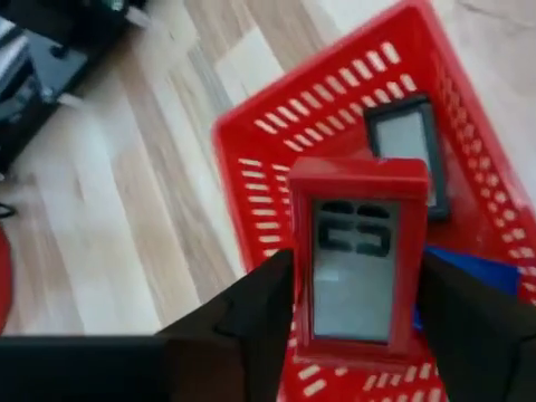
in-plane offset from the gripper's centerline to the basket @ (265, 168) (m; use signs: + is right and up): (-0.04, 0.01)
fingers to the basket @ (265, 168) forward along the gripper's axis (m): 0.09
